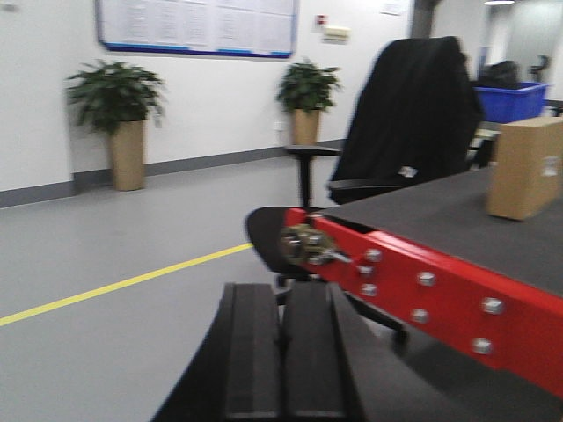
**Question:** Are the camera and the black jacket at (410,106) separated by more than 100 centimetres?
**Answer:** Yes

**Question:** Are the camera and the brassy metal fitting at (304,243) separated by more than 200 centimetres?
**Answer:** No

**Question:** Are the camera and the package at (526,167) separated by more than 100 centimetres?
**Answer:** No

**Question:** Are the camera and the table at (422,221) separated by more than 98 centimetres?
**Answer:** No

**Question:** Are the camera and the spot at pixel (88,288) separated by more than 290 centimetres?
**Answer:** No

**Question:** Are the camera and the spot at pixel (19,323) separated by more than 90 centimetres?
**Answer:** Yes

